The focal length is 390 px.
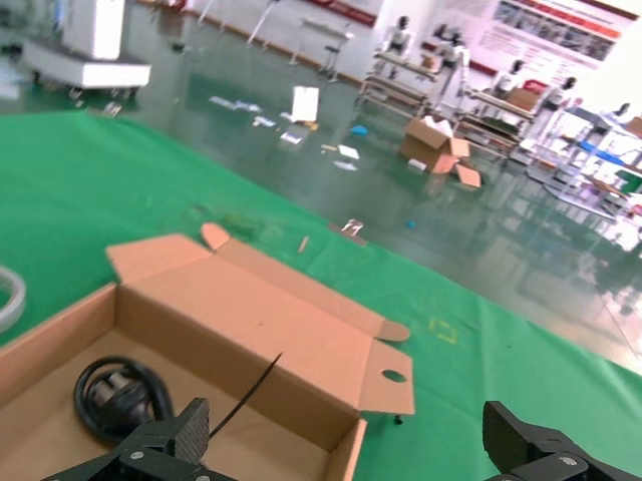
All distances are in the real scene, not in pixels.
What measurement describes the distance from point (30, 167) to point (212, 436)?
1.503 ft

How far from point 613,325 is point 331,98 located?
453.0 centimetres

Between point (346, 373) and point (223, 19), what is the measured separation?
8.26 meters

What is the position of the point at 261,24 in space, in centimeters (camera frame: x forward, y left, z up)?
(703.6, 111.6, 394.5)

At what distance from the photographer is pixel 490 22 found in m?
6.31

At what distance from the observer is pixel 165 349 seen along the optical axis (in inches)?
13.93

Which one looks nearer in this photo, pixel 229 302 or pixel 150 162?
pixel 229 302

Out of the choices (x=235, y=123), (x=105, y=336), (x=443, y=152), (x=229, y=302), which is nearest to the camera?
(x=105, y=336)

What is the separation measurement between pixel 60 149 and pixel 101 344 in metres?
0.40

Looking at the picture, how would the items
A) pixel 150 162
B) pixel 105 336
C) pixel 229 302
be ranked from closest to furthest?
pixel 105 336
pixel 229 302
pixel 150 162

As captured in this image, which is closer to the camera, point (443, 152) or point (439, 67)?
point (443, 152)

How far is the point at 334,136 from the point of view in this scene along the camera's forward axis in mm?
4345

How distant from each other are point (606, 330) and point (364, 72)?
5748 mm

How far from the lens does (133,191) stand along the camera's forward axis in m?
0.57

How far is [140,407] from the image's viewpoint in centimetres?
27.1

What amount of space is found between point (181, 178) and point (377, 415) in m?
0.48

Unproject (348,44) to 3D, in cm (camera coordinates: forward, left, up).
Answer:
(692.9, -45.0, 352.2)

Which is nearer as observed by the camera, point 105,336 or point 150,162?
point 105,336

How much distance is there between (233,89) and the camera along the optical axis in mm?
4471

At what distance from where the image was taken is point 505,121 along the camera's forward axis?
6.15 meters

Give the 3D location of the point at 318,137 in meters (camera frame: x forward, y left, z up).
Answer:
(4.097, 0.049, 1.097)

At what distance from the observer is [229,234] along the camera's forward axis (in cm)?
55.6

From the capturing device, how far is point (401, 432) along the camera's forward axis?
0.38 metres
